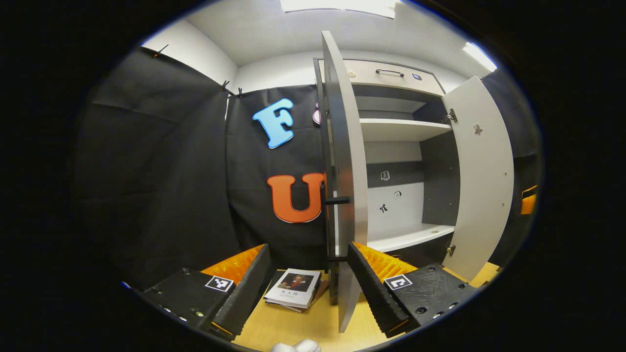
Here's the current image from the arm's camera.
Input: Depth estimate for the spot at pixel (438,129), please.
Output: 38.4 centimetres
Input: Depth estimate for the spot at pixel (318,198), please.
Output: 80.5 centimetres
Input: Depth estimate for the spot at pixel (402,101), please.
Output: 47.6 centimetres
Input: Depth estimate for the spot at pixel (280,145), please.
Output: 82.6 centimetres
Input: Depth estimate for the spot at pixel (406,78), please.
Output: 35.4 centimetres
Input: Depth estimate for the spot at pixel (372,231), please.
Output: 62.2 centimetres
